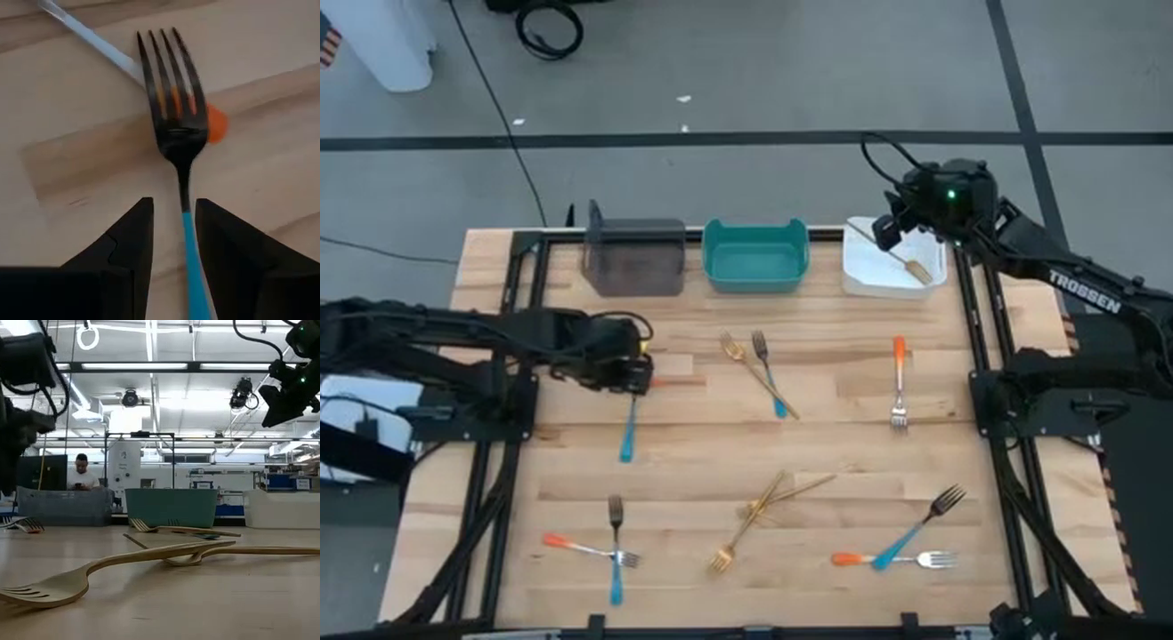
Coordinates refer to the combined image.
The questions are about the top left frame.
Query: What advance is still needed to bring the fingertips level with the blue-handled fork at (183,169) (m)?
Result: 0.044 m
